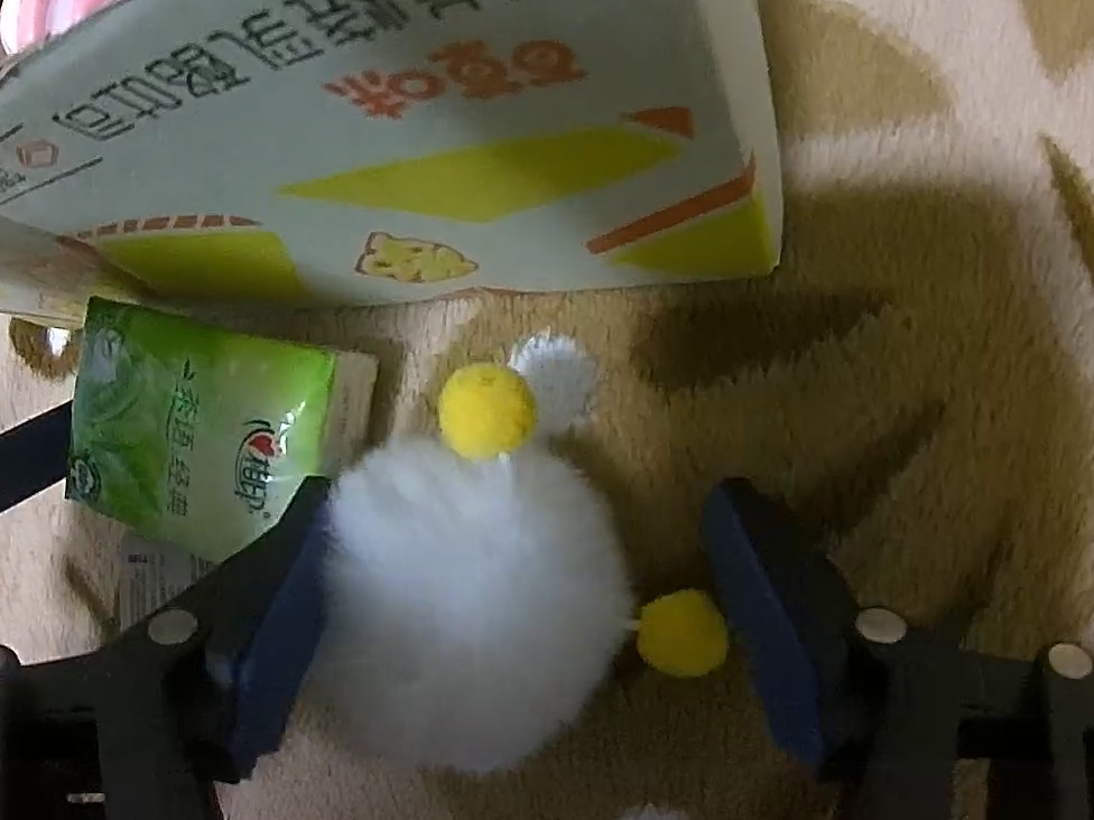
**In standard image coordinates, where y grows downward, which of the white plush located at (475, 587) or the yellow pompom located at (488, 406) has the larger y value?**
the white plush

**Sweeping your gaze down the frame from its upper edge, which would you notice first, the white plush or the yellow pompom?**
the yellow pompom

